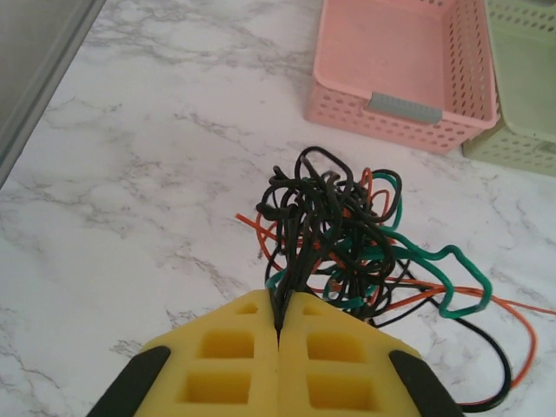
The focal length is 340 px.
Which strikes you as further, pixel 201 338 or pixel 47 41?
pixel 47 41

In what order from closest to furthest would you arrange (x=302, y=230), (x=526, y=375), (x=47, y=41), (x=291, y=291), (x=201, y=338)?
(x=201, y=338)
(x=291, y=291)
(x=302, y=230)
(x=526, y=375)
(x=47, y=41)

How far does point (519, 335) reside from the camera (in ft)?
1.201

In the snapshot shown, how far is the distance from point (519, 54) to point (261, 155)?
0.461 m

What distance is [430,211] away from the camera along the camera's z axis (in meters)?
0.409

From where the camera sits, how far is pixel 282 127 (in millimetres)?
424

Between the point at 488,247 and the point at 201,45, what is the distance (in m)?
0.446

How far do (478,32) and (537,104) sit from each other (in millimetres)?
157

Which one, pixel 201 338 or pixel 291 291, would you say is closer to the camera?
pixel 201 338

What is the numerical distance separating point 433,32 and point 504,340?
0.446 meters

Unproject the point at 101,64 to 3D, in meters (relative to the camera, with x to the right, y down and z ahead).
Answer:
(-0.220, -0.179, 0.421)

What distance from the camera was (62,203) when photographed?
0.350 m

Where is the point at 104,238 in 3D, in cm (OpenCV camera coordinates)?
(-17.5, 3.1, 34.3)

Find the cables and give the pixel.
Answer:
[334, 235]

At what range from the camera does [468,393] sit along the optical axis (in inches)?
13.24

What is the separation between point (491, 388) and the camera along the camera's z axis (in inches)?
13.43

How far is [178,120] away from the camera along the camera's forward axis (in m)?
0.407

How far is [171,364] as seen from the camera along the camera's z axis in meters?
0.060
